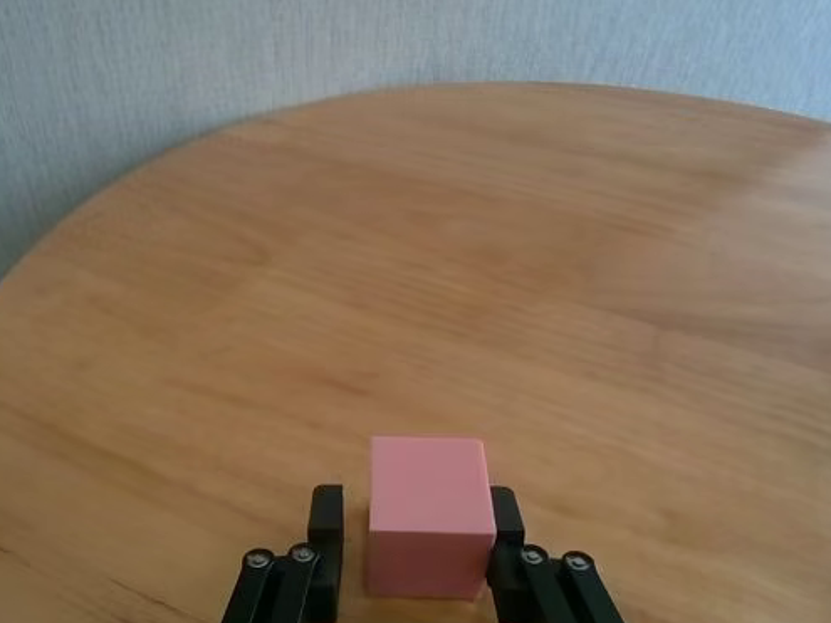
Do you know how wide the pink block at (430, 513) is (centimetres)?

2.9

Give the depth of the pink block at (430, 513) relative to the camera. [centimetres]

15.4

